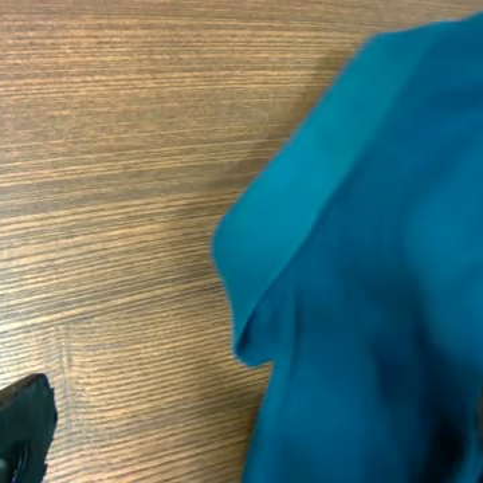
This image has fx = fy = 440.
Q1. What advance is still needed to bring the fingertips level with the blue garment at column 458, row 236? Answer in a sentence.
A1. Along where the gripper points, the separation between its tips and the blue garment at column 458, row 236 is 14.9cm.

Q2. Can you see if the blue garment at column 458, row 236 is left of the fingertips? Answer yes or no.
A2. No.

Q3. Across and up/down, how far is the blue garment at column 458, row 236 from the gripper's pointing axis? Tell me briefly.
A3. It's 10.6cm right and 3.2cm down in the gripper's frame.

